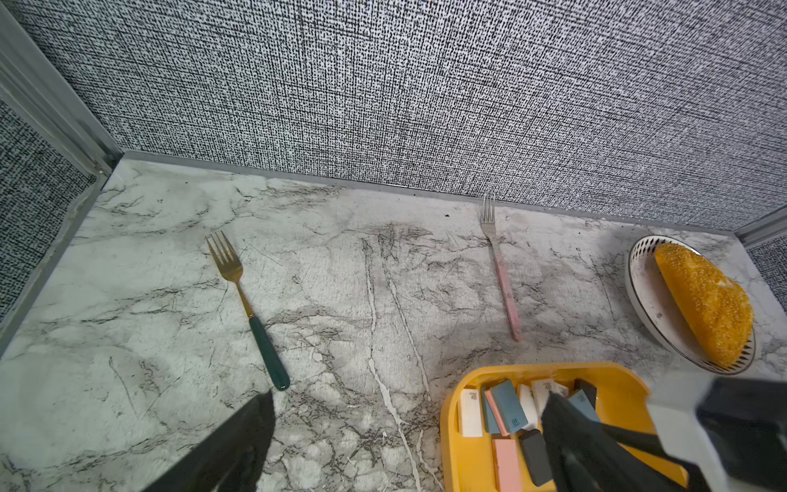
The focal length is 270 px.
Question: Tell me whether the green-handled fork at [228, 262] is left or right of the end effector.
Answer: left

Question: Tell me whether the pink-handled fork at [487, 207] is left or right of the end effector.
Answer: right

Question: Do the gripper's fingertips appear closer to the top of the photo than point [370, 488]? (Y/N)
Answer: Y

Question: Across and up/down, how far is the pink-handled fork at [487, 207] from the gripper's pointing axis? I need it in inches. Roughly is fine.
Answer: 6 right, 2 down

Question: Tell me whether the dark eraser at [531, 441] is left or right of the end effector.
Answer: right

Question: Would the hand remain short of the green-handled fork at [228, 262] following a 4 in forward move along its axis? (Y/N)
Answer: Y

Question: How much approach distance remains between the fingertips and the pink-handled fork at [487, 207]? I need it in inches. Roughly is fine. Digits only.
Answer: 14

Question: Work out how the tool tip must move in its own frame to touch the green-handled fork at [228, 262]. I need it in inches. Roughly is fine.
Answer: 8 left, 3 down, 9 forward

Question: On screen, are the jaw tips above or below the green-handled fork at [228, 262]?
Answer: below

